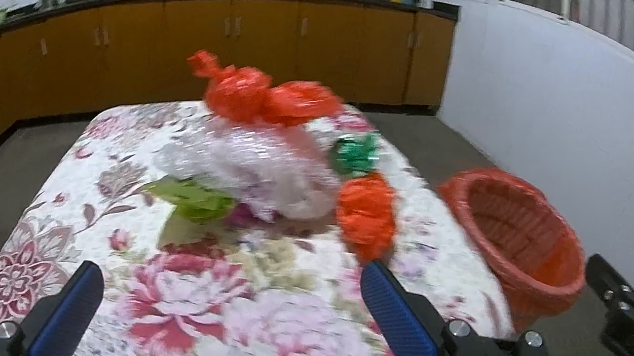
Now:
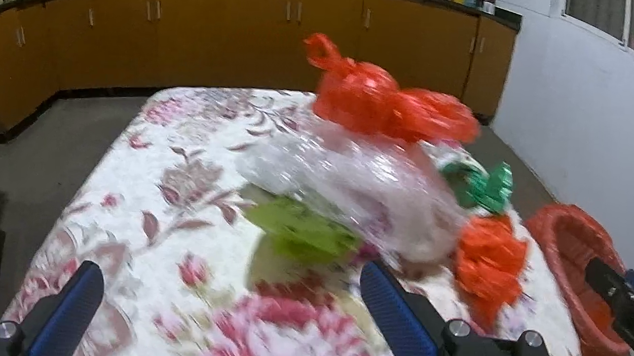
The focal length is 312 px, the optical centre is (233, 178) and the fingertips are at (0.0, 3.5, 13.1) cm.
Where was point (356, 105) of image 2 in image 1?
[231, 101]
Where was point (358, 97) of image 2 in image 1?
[230, 95]
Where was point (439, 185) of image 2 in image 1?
[309, 155]
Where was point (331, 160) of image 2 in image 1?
[213, 145]
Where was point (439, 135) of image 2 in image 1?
[307, 116]
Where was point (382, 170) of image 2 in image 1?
[254, 147]
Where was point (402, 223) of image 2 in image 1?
[276, 187]
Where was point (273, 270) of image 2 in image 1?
[179, 234]
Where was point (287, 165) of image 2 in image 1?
[182, 154]
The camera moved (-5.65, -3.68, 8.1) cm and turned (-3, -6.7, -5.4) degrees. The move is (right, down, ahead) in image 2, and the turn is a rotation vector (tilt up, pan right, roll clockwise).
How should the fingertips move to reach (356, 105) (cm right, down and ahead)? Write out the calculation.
In image 1: (231, 101)
Lens distortion: too large to triangulate
Estimated depth ≈ 23.1 cm
Right of the camera ≈ 9.8 cm
Down from the camera ≈ -5.8 cm
Offset = (right, down, depth) − fingertips = (9.8, -5.8, 23.1) − (0.0, 3.5, 13.1) = (9.8, -9.3, 10.0) cm
Between the fingers? no
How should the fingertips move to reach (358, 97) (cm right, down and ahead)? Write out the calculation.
In image 1: (230, 95)
Lens distortion: too large to triangulate
Estimated depth ≈ 22.8 cm
Right of the camera ≈ 9.9 cm
Down from the camera ≈ -6.4 cm
Offset = (right, down, depth) − fingertips = (9.9, -6.4, 22.8) − (0.0, 3.5, 13.1) = (9.9, -9.9, 9.7) cm
Between the fingers? no
